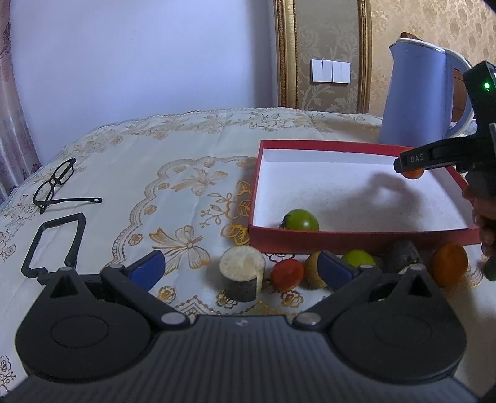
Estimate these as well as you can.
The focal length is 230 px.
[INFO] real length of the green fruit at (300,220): 3.2 cm
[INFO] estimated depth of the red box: 25.3 cm
